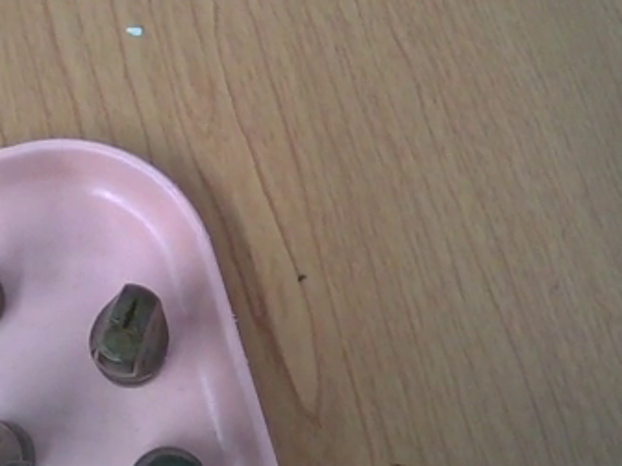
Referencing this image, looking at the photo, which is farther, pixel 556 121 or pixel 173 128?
pixel 556 121

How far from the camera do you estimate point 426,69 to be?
20.0cm

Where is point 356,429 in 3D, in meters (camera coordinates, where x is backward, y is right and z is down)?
(-0.168, 0.010, 0.045)

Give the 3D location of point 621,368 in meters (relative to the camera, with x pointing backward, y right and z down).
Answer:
(-0.185, 0.073, 0.033)

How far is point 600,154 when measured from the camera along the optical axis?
20.1cm

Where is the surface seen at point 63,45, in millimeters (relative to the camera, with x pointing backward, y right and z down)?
(-183, -64, -49)

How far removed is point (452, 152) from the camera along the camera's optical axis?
0.194 m

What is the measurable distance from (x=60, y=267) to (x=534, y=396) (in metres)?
0.115

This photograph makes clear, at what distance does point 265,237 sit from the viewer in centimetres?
17.8

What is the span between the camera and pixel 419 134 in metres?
0.194

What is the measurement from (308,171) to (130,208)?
0.150 ft

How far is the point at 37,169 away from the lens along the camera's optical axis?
163 millimetres

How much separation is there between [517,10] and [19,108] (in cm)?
13.7

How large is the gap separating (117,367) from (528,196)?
4.56 inches

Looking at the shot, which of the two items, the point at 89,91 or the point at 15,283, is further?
the point at 89,91

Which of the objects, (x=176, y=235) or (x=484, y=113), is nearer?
(x=176, y=235)

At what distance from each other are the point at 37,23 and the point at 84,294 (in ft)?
0.247

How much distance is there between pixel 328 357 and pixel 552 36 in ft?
0.361

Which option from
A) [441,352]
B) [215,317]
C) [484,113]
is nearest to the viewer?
[215,317]

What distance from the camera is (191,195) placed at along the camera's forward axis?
0.582ft

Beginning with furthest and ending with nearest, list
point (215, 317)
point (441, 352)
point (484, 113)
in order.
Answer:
1. point (484, 113)
2. point (441, 352)
3. point (215, 317)

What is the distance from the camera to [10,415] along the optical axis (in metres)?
0.152

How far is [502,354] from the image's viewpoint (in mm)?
180
